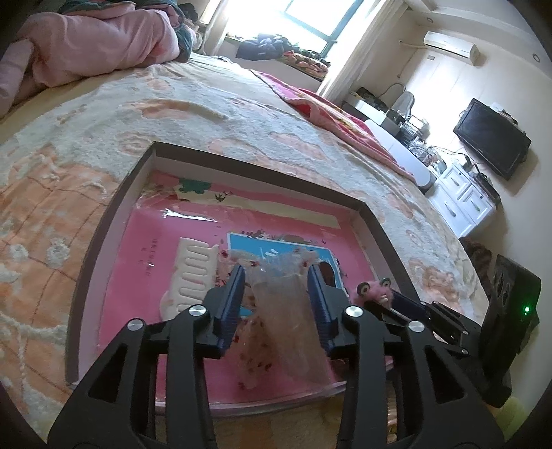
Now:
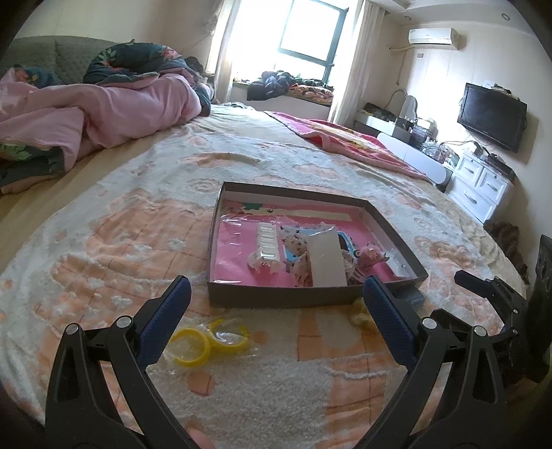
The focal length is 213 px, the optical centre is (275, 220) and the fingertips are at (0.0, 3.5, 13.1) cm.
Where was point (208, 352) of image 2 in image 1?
out of view
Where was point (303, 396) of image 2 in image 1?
out of view
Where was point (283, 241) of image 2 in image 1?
[229, 269]
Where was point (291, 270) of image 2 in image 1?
[235, 346]
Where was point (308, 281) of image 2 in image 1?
[265, 363]
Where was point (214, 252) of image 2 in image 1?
[106, 277]
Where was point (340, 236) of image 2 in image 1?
[323, 263]
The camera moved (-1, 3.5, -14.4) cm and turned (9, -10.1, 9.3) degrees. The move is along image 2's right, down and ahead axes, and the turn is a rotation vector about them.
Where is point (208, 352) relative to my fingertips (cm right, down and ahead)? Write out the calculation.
In image 1: out of view, so can't triangulate
Estimated depth ≈ 14.4 cm
Right of the camera ≈ -5.5 cm
Down from the camera ≈ 10.9 cm
Offset = (right, down, depth) - fingertips = (-5.5, 10.9, 14.4) - (0.0, 3.5, 13.1) = (-5.5, 7.4, 1.3) cm
Between the fingers? no
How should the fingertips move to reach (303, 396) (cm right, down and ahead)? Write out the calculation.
In image 1: out of view, so can't triangulate
Estimated depth ≈ 13.4 cm
Right of the camera ≈ 2.4 cm
Down from the camera ≈ 15.0 cm
Offset = (right, down, depth) - fingertips = (2.4, 15.0, 13.4) - (0.0, 3.5, 13.1) = (2.4, 11.5, 0.3) cm
Between the fingers? no
